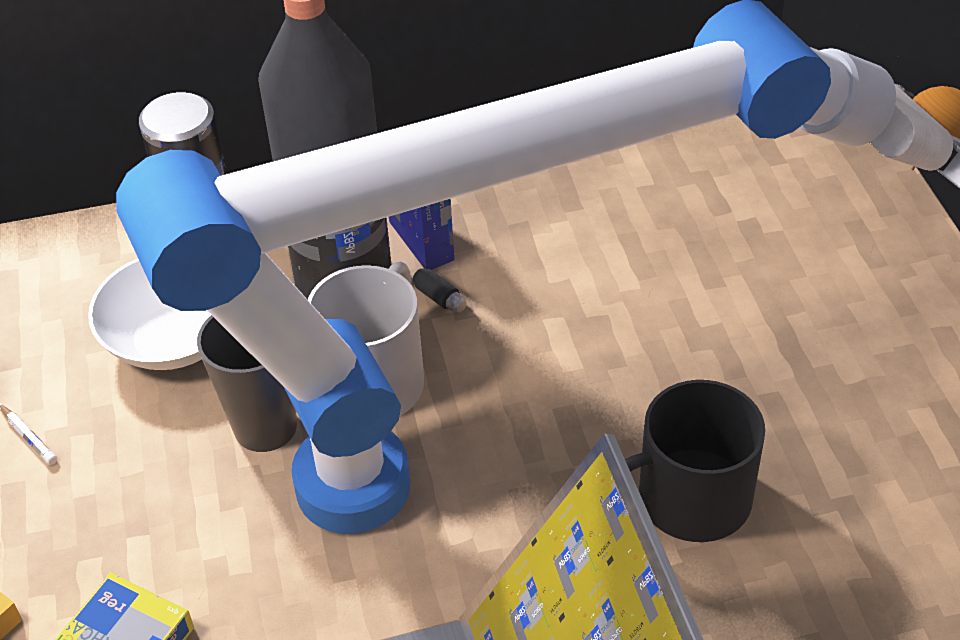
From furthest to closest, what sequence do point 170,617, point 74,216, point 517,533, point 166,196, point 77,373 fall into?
point 74,216 → point 77,373 → point 517,533 → point 170,617 → point 166,196

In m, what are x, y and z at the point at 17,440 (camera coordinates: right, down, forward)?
(-0.381, 0.099, 1.207)

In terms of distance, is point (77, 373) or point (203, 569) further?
point (77, 373)

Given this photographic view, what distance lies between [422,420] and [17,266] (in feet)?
1.387

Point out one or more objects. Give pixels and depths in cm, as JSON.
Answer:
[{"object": "plug", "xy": [439, 290], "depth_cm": 128.1}, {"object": "mug", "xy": [700, 442], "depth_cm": 116.5}]

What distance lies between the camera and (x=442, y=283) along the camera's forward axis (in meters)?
1.284

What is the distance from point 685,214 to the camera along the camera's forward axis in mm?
1364

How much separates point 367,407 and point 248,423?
0.156m

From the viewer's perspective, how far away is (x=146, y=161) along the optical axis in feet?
2.955

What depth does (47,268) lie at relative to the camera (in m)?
1.342

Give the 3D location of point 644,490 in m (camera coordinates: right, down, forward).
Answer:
(0.126, 0.131, 1.122)

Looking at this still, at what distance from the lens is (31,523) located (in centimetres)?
115.0

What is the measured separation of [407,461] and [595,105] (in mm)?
330

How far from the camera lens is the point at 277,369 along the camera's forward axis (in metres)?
0.999

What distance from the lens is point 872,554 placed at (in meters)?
1.106

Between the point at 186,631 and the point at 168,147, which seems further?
the point at 168,147

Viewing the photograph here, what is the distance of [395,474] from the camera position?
1.128 m

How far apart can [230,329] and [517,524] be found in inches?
11.85
